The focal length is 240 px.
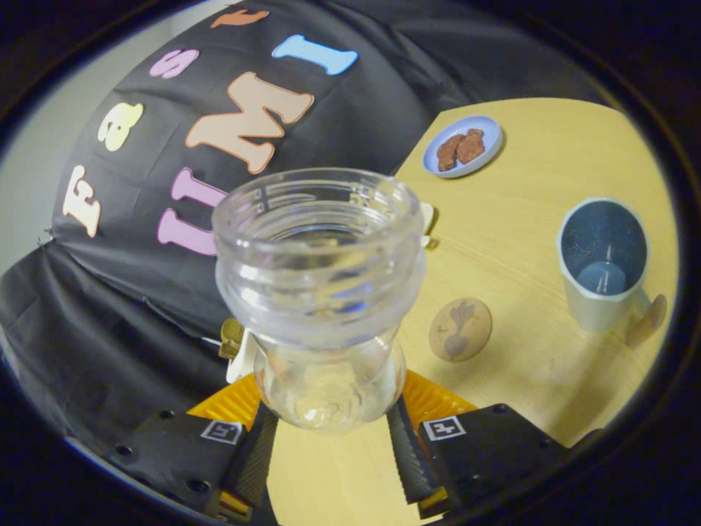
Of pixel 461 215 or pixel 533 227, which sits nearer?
pixel 533 227

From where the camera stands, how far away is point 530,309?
0.621ft

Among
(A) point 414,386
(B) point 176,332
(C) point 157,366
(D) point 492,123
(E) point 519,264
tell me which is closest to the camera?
(A) point 414,386

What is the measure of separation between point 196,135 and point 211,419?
0.804m

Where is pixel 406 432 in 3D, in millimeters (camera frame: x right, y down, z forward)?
(23, 75, 69)

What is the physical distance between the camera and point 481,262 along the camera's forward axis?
273 mm

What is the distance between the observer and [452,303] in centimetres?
27.6

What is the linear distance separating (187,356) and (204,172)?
2.320 ft

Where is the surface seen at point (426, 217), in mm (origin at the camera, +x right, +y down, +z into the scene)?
(126, -87, 376)

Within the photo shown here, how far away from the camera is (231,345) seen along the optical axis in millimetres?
416

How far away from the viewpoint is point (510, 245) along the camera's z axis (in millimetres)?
249

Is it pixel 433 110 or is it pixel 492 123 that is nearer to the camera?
pixel 492 123

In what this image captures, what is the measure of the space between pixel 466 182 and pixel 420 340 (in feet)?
1.005

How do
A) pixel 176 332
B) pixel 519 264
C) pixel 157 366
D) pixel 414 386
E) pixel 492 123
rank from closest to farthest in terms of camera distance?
pixel 414 386
pixel 519 264
pixel 492 123
pixel 157 366
pixel 176 332

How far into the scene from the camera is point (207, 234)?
65.9 centimetres

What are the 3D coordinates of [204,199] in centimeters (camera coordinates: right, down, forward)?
(-44.1, -22.9, 61.3)

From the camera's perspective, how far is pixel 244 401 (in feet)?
0.292

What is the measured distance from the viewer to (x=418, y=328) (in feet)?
0.969

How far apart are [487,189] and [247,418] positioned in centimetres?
41.4

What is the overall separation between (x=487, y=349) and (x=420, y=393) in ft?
0.506

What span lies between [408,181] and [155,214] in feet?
2.522

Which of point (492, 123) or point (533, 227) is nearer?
point (533, 227)

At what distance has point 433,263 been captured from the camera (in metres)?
0.337
